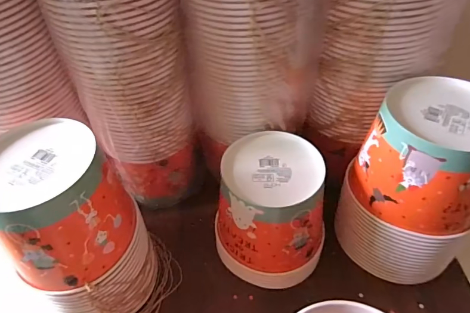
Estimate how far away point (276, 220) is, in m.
0.424
